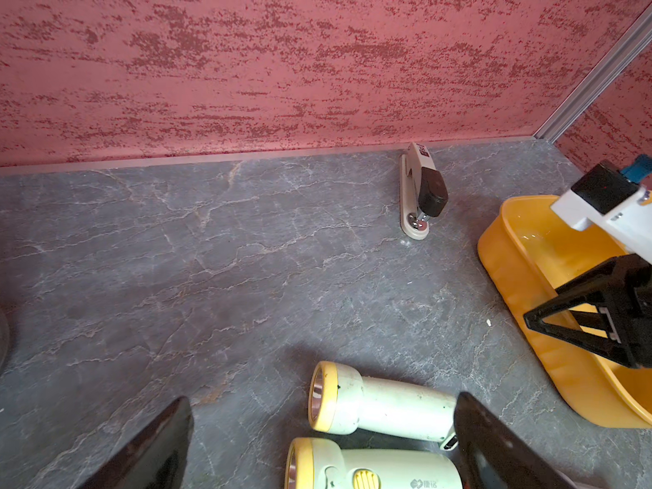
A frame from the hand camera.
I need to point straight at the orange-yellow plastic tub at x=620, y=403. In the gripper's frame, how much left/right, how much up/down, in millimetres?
right by 258 millimetres, down by 134 millimetres
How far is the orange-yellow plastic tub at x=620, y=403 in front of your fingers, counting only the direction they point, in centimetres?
9.8 centimetres
